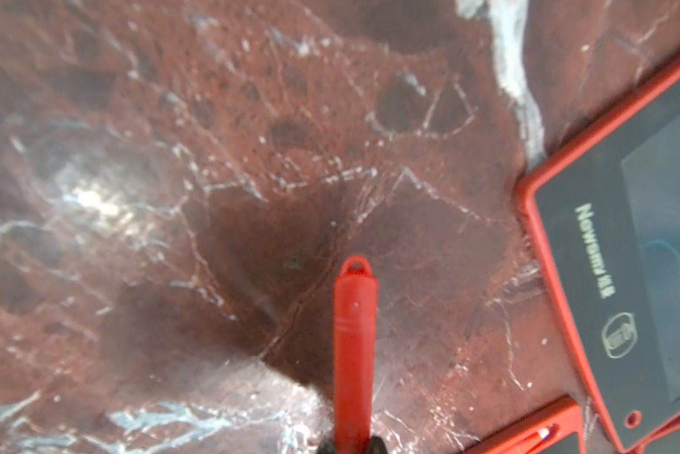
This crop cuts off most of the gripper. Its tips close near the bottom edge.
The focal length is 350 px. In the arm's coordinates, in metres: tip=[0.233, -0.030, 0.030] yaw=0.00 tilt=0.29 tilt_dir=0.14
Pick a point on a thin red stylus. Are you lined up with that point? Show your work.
Thin red stylus: pixel (355, 346)
Where the gripper would land: (335, 401)
Gap right in the picture ≈ 0.000 m
Gap up in the picture ≈ 0.034 m
Picture right, in the arm's axes = (cos(yaw), sin(yaw)) = (cos(0.00), sin(0.00)) = (1.000, 0.000)
Picture up, in the arm's axes = (-sin(yaw), cos(yaw)) = (0.000, 1.000)
Move = gap right · picture right + gap up · picture up = 0.000 · (1.000, 0.000) + 0.034 · (0.000, 1.000) = (0.000, 0.034) m
Target = tip + move = (0.233, -0.030) + (0.000, 0.034) = (0.233, 0.004) m
Length of the move = √(0.000² + 0.034²) = 0.034 m
Lined up (within 0.02 m)? 0.034 ≥ 0.02, so no
